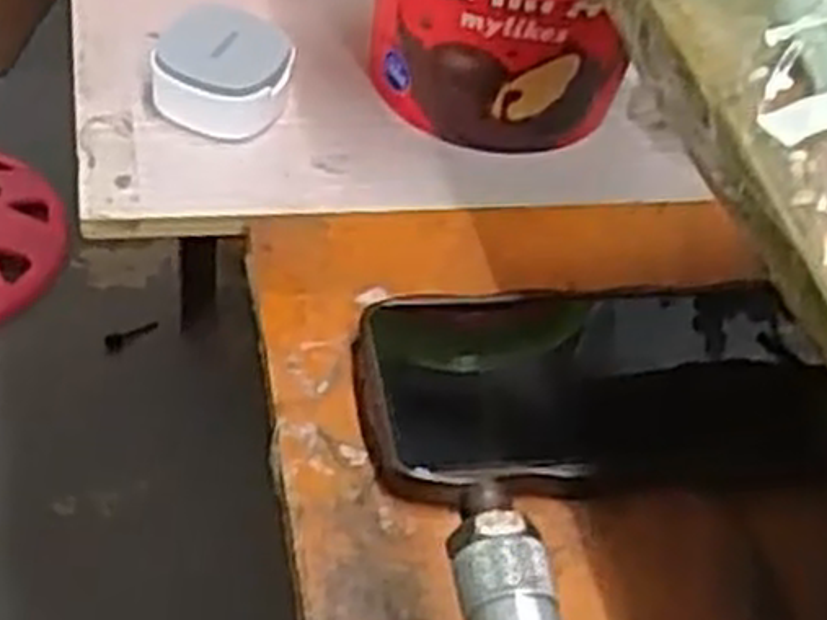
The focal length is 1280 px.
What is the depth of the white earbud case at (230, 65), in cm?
53.5
